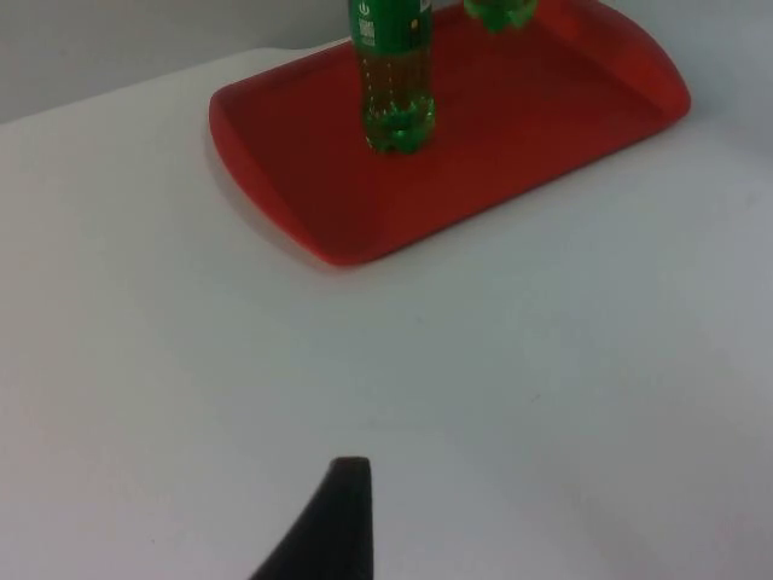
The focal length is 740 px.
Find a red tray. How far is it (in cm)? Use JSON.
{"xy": [538, 102], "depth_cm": 65.2}
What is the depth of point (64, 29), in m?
0.646
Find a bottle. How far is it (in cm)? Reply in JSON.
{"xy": [390, 29], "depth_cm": 52.3}
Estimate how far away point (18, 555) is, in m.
0.414
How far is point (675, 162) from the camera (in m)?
0.598
